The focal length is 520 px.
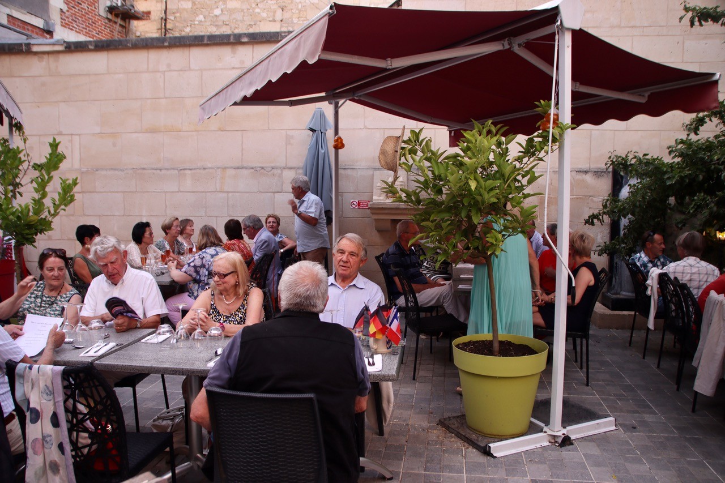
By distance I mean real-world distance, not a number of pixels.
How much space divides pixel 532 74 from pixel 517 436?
288 centimetres

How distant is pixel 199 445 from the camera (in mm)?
2951

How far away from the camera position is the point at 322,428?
196 cm

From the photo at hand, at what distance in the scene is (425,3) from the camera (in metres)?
7.14

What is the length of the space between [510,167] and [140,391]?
3.35 meters

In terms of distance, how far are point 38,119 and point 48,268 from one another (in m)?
5.62

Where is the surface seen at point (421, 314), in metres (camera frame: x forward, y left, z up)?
(5.79, -0.66, -0.81)

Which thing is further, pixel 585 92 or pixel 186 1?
pixel 186 1

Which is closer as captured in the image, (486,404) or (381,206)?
(486,404)

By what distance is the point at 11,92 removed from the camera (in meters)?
7.96

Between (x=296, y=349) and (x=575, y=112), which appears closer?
(x=296, y=349)

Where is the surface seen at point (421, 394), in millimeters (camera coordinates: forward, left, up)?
(4109, -463, -1213)

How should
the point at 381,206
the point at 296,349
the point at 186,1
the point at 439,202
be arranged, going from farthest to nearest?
the point at 186,1, the point at 381,206, the point at 439,202, the point at 296,349

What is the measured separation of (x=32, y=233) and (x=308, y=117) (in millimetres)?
3712

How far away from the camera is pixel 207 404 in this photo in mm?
2004

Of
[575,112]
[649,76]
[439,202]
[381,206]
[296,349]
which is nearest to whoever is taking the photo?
[296,349]

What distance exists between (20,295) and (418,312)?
2962 mm

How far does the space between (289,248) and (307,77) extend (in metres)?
3.08

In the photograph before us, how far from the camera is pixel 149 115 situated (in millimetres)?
7672

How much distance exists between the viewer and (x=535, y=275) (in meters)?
4.39

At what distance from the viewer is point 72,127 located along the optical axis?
789cm

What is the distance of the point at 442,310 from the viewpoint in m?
5.56

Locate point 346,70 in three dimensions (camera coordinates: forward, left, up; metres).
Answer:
(4.08, 0.13, 1.34)
